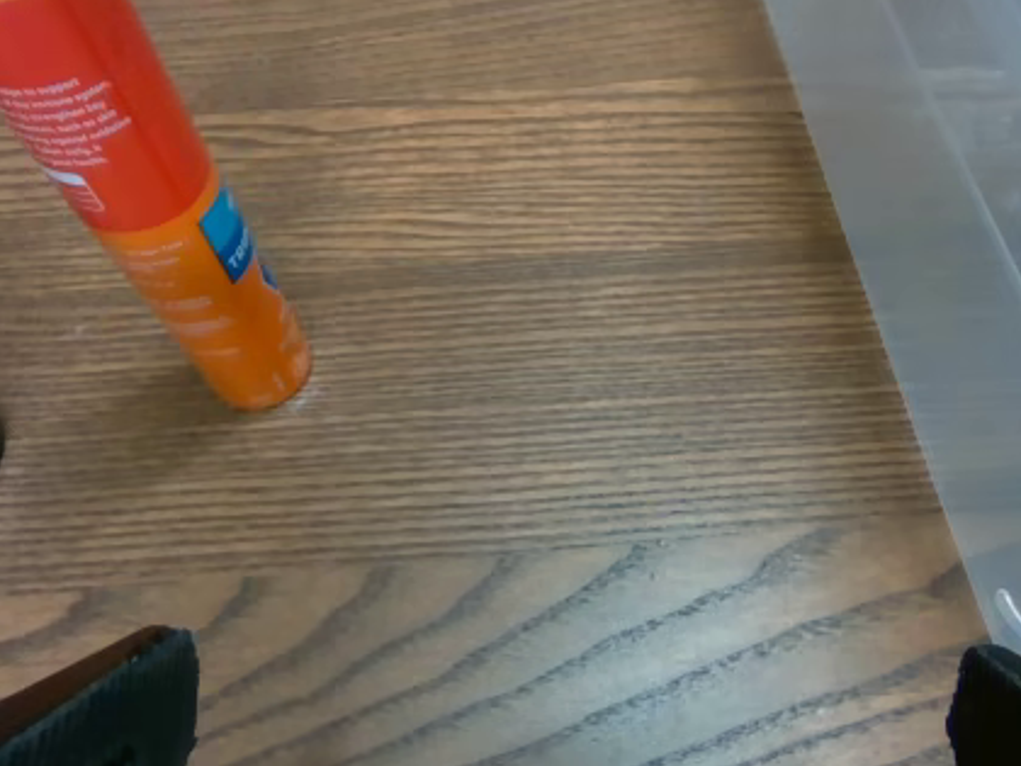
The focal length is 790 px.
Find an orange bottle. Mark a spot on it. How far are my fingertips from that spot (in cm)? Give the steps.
Where the fingertips would meet: pixel (563, 674), depth: about 9.5 cm
Orange bottle: pixel (30, 13), depth: about 11.9 cm
Forward = object depth - fingertip depth = 11.9 - 9.5 = 2.4 cm
Right of the fingertips: about -8.1 cm
Down from the fingertips: about -9.2 cm
Straight-line distance = sqrt(forward^2 + right^2 + down^2) = sqrt(2.4^2 + (-8.1)^2 + (-9.2)^2) = 12.5 cm
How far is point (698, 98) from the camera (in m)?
0.27
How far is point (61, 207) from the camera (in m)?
0.24
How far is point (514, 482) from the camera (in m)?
0.20
